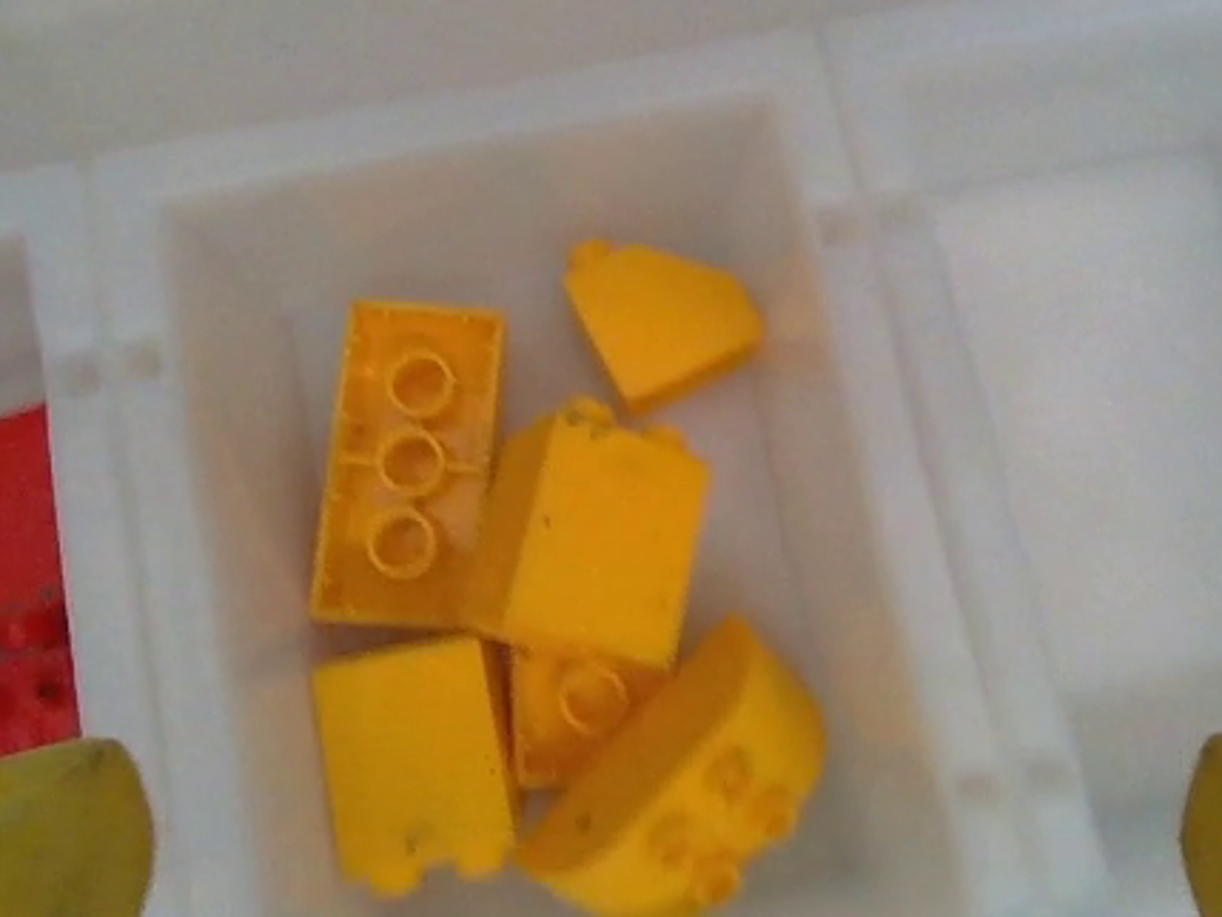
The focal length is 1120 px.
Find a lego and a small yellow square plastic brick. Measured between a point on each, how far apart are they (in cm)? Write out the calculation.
Lego: pixel (705, 781), depth ≈ 20.6 cm
Small yellow square plastic brick: pixel (411, 721), depth ≈ 20.3 cm
Difference across the image ≈ 5.5 cm
Depth difference = 20.6 - 20.3 = 0.3 cm
Total distance = sqrt(difference across the image^2 + depth difference^2) = sqrt(5.5^2 + 0.3^2) = 5.5 cm
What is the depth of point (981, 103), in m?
0.202
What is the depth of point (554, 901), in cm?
22.9
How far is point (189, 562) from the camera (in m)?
0.166
